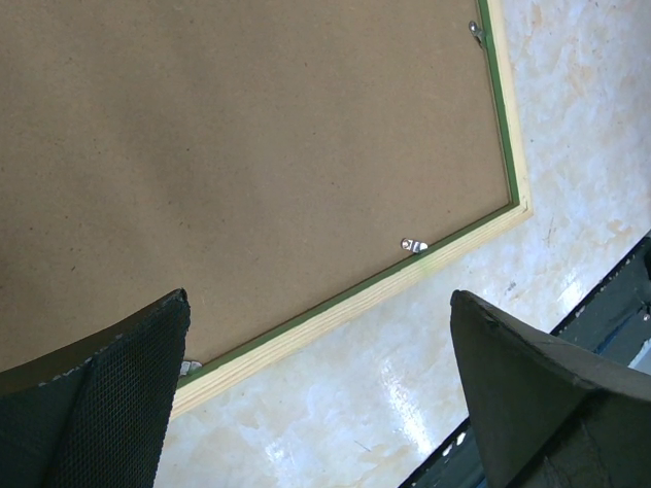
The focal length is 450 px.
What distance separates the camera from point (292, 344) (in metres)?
0.28

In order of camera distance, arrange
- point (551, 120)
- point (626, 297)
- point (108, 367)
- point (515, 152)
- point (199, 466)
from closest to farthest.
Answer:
point (108, 367) → point (199, 466) → point (515, 152) → point (551, 120) → point (626, 297)

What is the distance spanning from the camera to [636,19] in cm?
44.5

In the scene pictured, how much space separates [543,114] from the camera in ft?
1.29

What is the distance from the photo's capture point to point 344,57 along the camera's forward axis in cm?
27.7

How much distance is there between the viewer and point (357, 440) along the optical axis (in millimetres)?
334

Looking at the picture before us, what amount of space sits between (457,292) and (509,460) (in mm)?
58

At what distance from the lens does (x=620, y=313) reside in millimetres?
493

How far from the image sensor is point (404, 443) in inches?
14.13

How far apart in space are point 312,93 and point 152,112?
0.09 meters

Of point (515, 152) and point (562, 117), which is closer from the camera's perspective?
point (515, 152)

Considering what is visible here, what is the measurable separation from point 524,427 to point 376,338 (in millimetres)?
237

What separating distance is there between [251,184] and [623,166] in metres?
0.41

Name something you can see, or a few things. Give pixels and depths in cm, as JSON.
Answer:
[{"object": "small metal clip", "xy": [413, 245], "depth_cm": 32.2}]

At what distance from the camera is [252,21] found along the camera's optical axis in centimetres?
24.7

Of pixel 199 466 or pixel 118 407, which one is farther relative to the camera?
pixel 199 466

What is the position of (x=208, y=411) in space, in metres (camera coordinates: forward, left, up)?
(0.272, 0.072, -0.103)

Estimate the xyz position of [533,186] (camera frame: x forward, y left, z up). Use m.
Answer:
(0.398, -0.185, 0.051)
